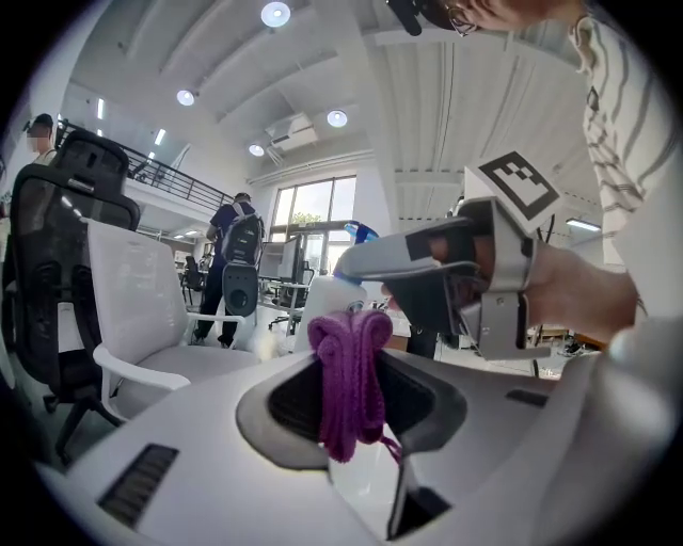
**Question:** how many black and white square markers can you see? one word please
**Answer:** one

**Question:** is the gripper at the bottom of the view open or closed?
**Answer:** closed on something

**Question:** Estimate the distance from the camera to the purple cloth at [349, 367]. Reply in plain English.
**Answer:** Roughly 0.08 m.

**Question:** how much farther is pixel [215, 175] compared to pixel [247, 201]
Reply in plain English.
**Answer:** Around 2.73 m deeper.

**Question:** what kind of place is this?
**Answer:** it's a bright, open office or workshop with a high white ceiling and a railed upper level.

